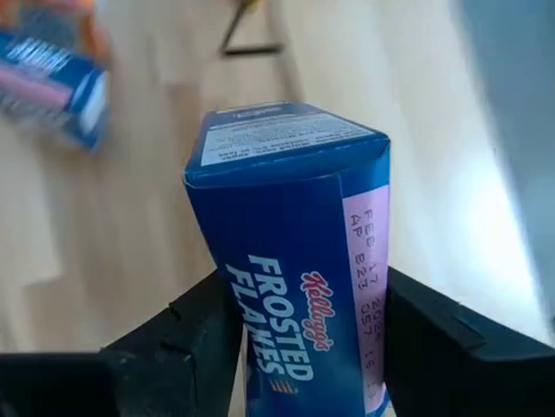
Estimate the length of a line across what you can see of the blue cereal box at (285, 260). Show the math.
Real size ≈ 3.6 cm
Opposite edges: (214, 260), (387, 260)
Apparent size = 387 - 214 = 173 px
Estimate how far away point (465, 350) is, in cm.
5.8
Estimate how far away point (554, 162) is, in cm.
193.9
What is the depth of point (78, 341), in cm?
34.4
